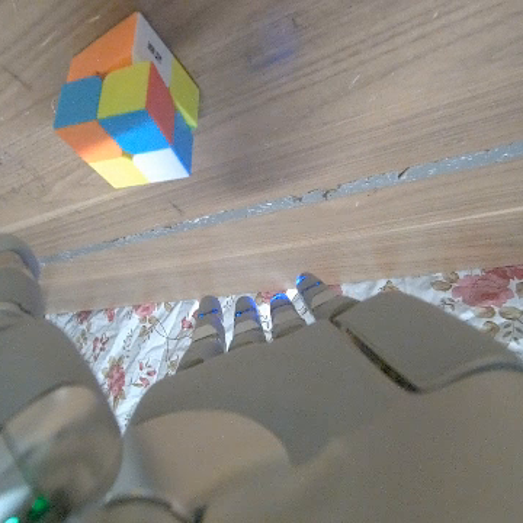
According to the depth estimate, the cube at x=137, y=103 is 140 millimeters from the camera.
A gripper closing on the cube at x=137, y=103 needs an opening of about 34 millimeters.
